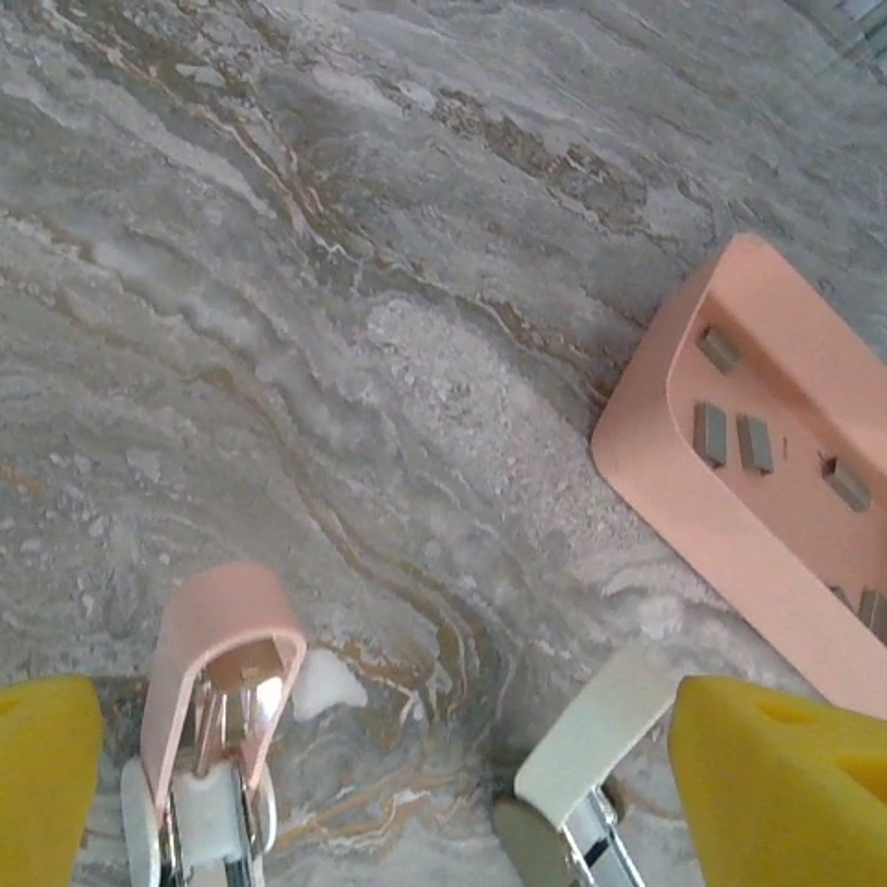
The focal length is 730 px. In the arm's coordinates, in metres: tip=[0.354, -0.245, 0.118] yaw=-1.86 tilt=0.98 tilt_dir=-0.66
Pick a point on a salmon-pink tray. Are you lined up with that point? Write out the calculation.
Salmon-pink tray: pixel (643, 446)
Where the gripper would land, going straight down: (229, 741)
Gap right in the image ≈ 0.134 m
Gap up in the image ≈ 0.096 m
Image right, in the arm's axes = (cos(yaw), sin(yaw)) = (cos(-1.86), sin(-1.86)) = (-0.285, -0.958)
Image up, in the arm's axes = (-sin(yaw), cos(yaw)) = (0.958, -0.285)
Move = gap right * image right + gap up * image up = 0.134 * (-0.285, -0.958) + 0.096 * (0.958, -0.285) = (0.054, -0.156) m
New position = tip + move = (0.354, -0.245) + (0.054, -0.156) = (0.408, -0.401) m
Length of the move = sqrt(0.054^2 + (-0.156)^2) = 0.165 m
Lined up (within 0.02 m)? 0.165 >= 0.02, so no
